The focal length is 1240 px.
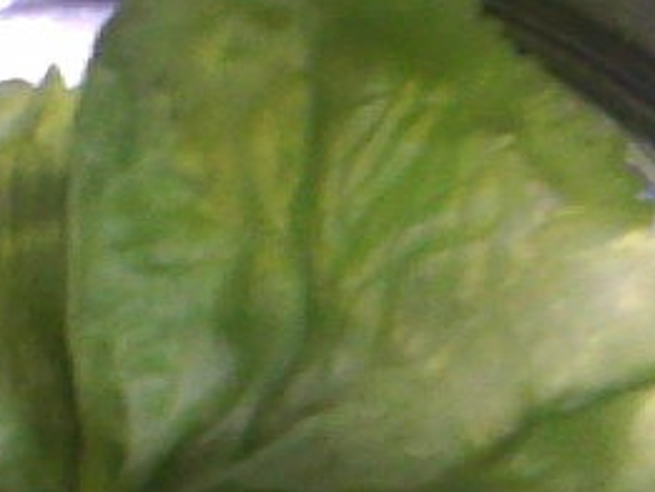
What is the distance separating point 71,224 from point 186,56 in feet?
0.061

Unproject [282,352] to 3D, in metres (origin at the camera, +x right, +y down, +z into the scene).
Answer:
(-0.004, 0.010, 0.116)

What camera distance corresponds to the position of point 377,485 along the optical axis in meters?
0.122

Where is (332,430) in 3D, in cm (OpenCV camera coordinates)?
(0.0, 1.8, 12.1)

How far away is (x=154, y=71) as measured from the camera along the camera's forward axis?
11.2 centimetres

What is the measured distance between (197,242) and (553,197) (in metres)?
0.034

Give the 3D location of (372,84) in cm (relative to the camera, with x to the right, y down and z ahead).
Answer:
(0.4, -1.5, 11.8)

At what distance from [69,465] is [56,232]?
3.1 cm

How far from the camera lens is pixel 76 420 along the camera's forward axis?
0.385 ft

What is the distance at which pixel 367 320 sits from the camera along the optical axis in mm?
119

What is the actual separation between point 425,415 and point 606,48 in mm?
49

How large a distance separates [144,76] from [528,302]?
0.041m

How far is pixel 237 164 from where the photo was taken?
113mm

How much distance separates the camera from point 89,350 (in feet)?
0.361

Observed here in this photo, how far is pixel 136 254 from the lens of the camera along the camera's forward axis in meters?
0.109

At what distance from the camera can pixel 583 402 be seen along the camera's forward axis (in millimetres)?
120

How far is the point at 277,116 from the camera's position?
11.6 centimetres

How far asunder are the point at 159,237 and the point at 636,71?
6.3 cm
